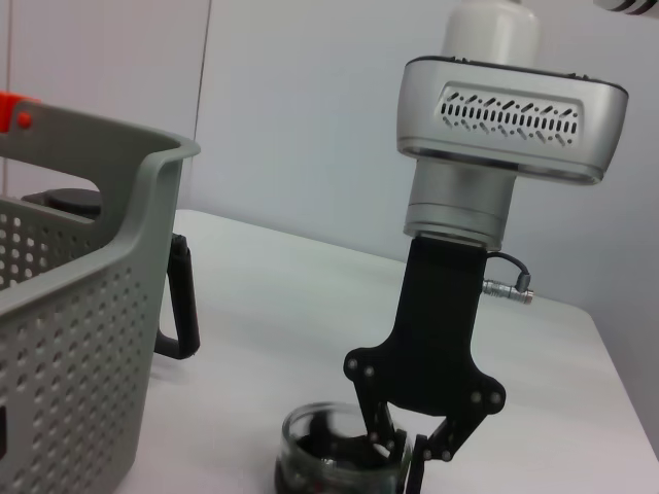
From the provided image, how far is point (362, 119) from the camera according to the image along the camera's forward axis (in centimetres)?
84.5

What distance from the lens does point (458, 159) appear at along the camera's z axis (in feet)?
0.966

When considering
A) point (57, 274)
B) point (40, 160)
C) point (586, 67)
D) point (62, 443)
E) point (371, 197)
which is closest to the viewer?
point (57, 274)

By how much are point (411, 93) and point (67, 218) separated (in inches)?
8.50

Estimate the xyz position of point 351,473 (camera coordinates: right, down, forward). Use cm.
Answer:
(1.6, 12.3, 34.8)

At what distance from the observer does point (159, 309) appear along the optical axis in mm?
335

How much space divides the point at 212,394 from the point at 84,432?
0.617 feet

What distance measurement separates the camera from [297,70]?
0.849 metres

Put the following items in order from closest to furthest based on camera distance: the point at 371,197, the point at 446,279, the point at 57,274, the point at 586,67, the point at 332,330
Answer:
the point at 57,274, the point at 446,279, the point at 332,330, the point at 586,67, the point at 371,197

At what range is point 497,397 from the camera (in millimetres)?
331

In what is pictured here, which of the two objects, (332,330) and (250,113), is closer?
(332,330)

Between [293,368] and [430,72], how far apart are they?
11.94 inches

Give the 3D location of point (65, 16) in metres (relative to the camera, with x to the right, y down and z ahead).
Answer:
(-0.240, -0.218, 0.589)

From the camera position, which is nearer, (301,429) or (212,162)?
(301,429)

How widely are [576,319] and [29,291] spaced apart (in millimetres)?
699

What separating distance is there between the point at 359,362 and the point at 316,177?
1.846 feet

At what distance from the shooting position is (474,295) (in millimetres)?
324

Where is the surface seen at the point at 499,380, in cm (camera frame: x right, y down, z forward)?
(16.0, 11.8, 57.3)

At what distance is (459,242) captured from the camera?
322 millimetres

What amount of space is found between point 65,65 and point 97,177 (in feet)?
0.988

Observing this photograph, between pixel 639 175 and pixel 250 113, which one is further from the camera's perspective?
pixel 250 113

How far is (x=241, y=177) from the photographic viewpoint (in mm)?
910

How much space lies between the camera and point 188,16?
0.812m
